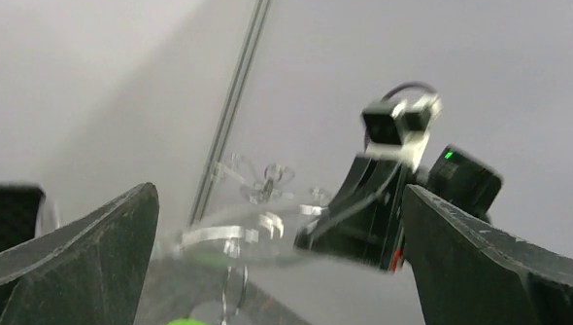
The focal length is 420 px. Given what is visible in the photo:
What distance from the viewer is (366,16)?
0.953 meters

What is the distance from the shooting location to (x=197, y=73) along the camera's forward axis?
1.028 meters

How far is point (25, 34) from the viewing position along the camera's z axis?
68.0 centimetres

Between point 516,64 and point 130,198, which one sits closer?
point 130,198

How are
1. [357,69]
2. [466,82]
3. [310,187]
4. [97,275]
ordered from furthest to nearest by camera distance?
1. [310,187]
2. [357,69]
3. [466,82]
4. [97,275]

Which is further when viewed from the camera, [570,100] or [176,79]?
[176,79]

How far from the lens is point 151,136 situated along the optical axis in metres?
0.989

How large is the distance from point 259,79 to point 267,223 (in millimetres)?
829

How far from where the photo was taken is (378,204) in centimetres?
37.8

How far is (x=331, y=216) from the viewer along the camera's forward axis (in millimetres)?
348

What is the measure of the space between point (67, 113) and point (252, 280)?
603mm

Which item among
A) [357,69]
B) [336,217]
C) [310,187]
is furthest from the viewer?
[310,187]

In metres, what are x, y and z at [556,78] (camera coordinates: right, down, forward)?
(0.500, -0.155, 0.762)

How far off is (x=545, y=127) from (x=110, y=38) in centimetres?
84.6

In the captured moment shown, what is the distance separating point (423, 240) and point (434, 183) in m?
0.311

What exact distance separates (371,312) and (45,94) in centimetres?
81.1

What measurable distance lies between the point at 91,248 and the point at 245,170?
1.044m

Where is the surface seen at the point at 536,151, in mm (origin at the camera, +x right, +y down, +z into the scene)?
(471, -21, 785)

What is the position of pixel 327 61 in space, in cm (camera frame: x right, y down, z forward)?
(10.0, -24.4, 100.8)

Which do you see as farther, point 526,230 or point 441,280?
point 526,230

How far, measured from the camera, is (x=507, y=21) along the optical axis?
2.627ft

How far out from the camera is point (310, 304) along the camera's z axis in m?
1.047

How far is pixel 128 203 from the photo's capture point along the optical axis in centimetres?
12.4
